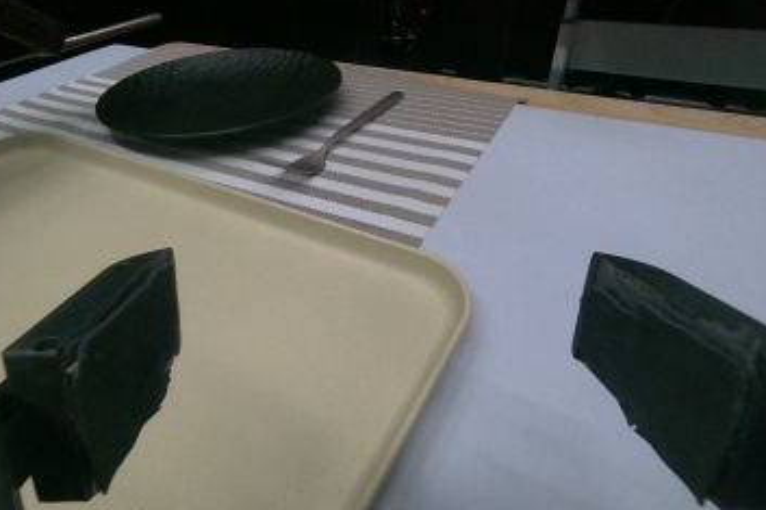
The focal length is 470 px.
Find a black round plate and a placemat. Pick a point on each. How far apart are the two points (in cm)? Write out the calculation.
Black round plate: pixel (220, 92), depth ≈ 43.3 cm
Placemat: pixel (385, 187), depth ≈ 30.1 cm
Difference across the image ≈ 17.2 cm
Depth difference = 43.3 − 30.1 = 13.2 cm
Straight-line distance = √(difference across the image² + depth difference²) = √(17.2² + 13.2²) = 21.7 cm
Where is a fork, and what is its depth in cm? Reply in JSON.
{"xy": [309, 166], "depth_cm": 32.6}
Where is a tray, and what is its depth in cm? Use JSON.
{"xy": [324, 311], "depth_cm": 21.6}
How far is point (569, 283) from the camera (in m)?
0.224
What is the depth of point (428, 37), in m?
1.858
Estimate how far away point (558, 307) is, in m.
0.212
